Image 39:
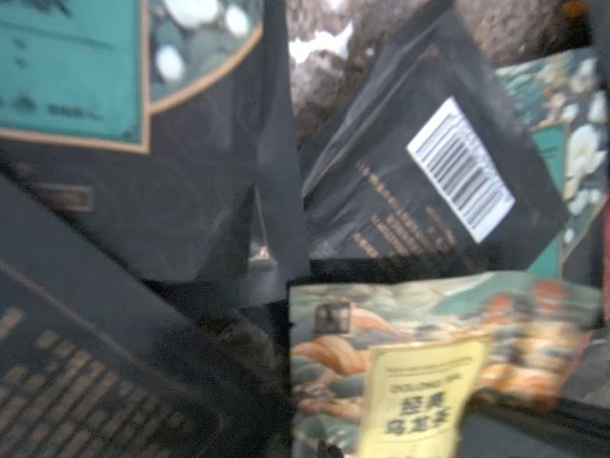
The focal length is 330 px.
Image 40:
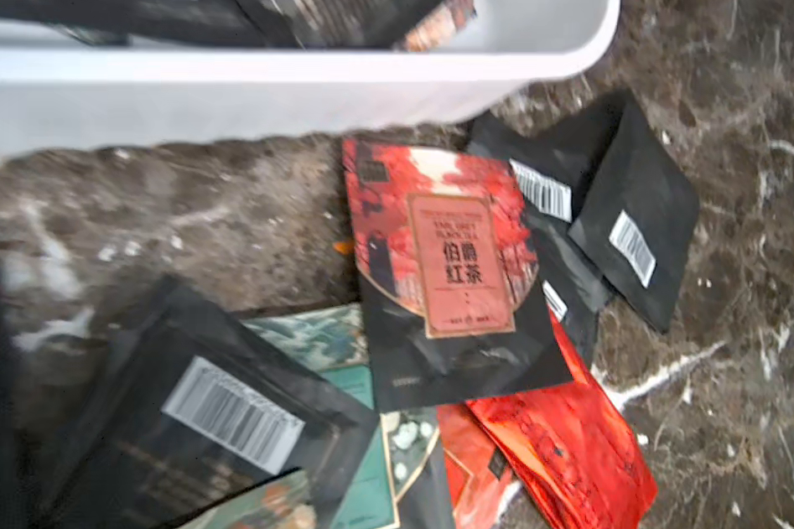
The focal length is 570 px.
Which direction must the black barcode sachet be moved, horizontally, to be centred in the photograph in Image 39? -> left
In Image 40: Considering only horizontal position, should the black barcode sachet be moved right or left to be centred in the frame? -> right
